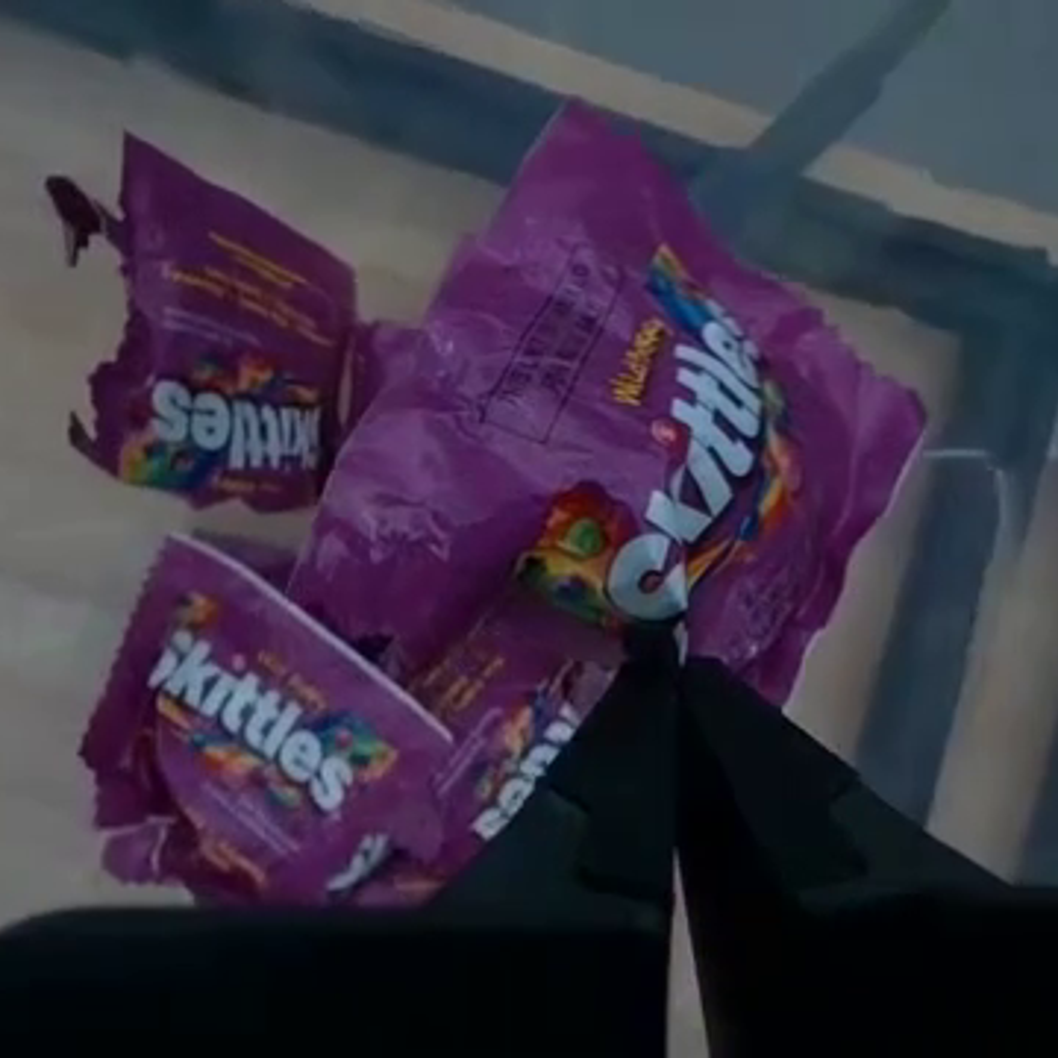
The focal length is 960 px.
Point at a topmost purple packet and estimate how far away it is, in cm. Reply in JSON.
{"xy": [636, 442], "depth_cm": 10.2}
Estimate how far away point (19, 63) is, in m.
0.236
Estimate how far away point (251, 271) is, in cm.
19.4
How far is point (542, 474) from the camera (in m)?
0.099
